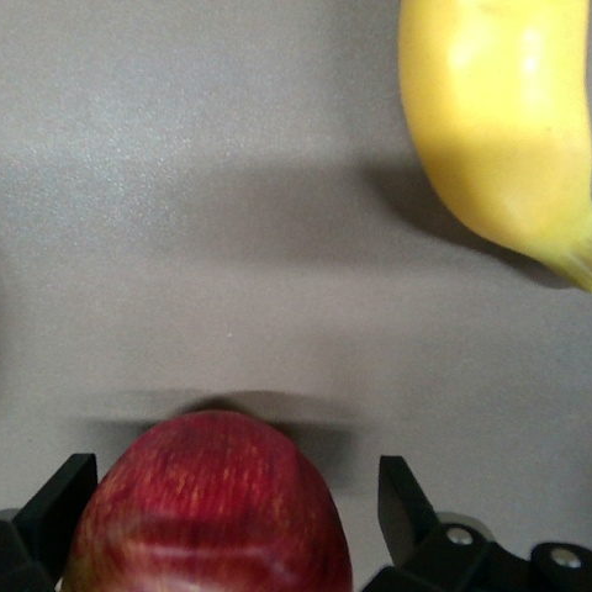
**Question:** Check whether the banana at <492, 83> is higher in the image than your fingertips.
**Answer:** Yes

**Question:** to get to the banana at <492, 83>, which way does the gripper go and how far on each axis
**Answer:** Right 5.9 cm, then up 11.4 cm, then back 5.2 cm

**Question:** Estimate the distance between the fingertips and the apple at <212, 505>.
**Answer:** 5.7 cm

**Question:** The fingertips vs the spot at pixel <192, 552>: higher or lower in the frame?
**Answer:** Higher

